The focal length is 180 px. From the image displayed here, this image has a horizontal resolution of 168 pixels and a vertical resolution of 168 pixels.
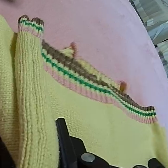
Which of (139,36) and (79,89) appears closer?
(79,89)

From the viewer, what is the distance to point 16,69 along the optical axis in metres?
0.10

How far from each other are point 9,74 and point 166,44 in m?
1.47

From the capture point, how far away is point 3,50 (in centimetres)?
10.6

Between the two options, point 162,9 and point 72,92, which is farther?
point 162,9

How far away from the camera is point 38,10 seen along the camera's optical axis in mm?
233

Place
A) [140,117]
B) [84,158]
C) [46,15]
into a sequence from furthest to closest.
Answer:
[140,117]
[46,15]
[84,158]

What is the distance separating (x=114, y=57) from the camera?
359 mm

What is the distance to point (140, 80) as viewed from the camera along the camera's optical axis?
43.0cm

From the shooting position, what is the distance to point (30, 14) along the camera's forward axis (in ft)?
0.69

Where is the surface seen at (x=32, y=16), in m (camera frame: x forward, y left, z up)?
(0.210, 0.064, 0.088)

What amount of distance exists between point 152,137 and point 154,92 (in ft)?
0.74

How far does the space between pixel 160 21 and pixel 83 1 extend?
4.447ft

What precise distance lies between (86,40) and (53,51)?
0.11 metres

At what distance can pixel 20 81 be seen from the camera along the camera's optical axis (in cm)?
9.8

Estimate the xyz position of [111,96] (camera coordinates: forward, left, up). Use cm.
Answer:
(24.2, -3.8, -1.7)

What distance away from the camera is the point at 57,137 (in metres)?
0.09
